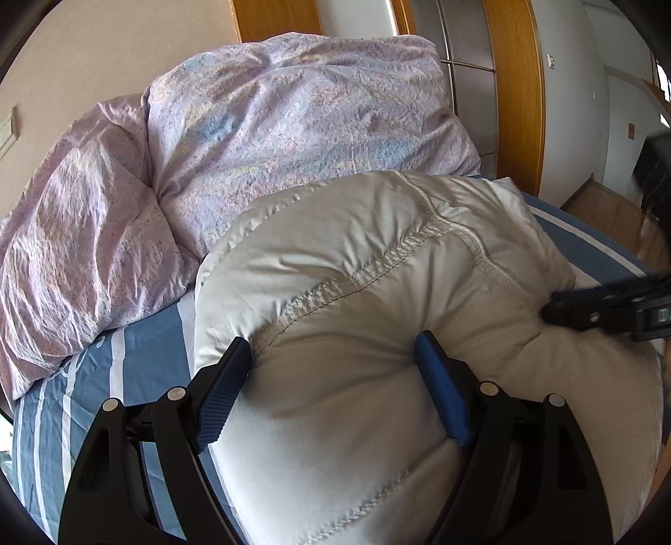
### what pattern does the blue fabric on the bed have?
white stripes

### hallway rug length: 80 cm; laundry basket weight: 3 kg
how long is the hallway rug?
the hallway rug is 80 cm long.

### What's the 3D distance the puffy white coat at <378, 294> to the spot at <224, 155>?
31.4 cm

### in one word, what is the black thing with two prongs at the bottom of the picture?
gripper

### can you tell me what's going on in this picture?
a black two-fingered gripper is at a puffy cream padded item on a bed, with a crumpled pale purple cover behind it and wooden door frames in the background.

